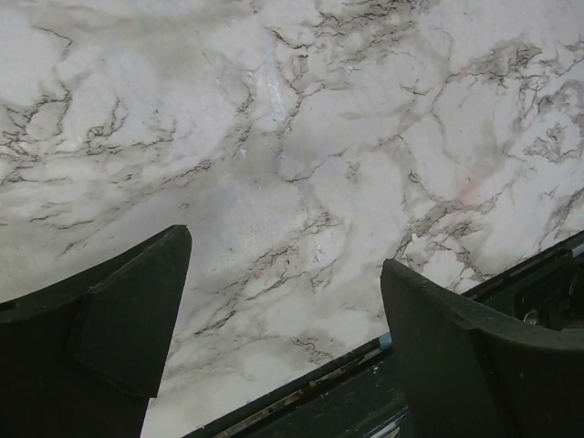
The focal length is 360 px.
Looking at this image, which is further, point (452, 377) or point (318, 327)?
point (318, 327)

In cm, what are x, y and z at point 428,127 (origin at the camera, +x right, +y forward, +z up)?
(11.3, 30.0, 8.1)

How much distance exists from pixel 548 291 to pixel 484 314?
0.386 metres

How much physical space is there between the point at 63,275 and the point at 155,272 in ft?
0.374

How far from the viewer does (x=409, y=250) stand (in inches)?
12.08

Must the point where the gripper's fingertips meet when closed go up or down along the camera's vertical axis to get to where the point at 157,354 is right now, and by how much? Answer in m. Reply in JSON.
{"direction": "down", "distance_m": 0.026}

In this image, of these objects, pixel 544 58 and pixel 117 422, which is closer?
pixel 117 422

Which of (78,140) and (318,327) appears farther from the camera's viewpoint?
(318,327)

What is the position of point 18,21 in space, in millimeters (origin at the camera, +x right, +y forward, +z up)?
(-138, 178, 101)

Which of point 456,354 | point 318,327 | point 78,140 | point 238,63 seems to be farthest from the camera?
point 318,327

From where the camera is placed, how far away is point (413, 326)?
4.32 inches

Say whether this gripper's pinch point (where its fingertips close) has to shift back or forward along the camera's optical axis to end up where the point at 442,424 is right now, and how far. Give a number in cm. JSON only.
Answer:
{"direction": "back", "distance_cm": 5.9}

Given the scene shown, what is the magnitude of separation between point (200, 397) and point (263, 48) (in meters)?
0.237

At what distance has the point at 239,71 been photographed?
0.227 m

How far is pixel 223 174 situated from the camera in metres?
0.231

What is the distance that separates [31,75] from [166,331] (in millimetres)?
155

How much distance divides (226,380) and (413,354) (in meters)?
0.177

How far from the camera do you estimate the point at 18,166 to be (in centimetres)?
18.4

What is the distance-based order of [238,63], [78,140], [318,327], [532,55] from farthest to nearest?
[532,55], [318,327], [238,63], [78,140]

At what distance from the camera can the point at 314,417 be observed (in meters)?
0.286

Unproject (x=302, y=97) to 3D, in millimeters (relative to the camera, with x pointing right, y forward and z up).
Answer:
(6, 248, 88)

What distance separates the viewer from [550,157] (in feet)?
1.239

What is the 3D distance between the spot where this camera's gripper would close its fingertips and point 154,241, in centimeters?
5.0

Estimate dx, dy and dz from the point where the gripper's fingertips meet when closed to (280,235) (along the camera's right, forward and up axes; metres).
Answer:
(-0.003, 0.104, 0.010)

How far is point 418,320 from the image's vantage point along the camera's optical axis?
0.105m

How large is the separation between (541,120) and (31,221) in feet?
1.461

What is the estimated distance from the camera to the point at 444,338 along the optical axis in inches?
3.46
